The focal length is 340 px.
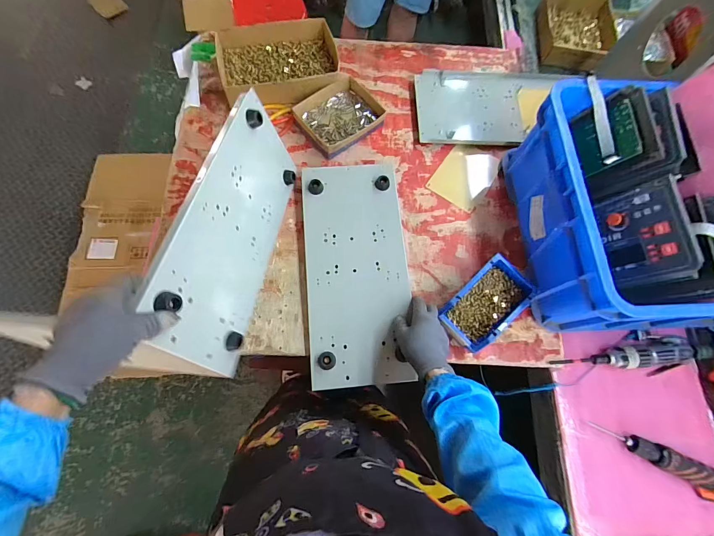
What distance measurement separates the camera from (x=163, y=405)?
1.312 meters

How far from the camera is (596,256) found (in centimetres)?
49.8

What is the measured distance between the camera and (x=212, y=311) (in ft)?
1.623

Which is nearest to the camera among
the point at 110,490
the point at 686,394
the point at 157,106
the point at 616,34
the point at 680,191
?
the point at 680,191

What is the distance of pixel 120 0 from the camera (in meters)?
2.050

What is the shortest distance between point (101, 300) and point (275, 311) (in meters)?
0.329

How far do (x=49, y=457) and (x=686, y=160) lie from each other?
857mm

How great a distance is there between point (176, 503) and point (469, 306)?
1.316 metres

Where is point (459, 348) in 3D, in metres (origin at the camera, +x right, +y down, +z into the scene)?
(0.195, 0.153, 0.637)

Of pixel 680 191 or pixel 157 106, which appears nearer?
pixel 680 191

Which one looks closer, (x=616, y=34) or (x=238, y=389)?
(x=616, y=34)

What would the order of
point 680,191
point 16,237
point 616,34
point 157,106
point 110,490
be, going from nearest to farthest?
point 680,191
point 616,34
point 110,490
point 16,237
point 157,106

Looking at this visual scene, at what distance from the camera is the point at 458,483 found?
40.6cm

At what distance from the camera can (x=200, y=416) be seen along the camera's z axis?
1.306m

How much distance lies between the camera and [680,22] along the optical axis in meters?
0.802

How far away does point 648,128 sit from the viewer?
1.751ft

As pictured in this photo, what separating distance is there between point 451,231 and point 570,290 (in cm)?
24.9

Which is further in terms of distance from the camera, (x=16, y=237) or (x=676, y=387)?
(x=16, y=237)

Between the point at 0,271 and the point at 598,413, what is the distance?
2375 mm

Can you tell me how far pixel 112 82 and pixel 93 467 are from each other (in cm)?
189.4

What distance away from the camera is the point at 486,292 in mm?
631

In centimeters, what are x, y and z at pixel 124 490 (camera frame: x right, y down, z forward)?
(-84.1, 80.5, 121.4)

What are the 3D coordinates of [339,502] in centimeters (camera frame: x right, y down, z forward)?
(-1.3, 17.6, 25.2)
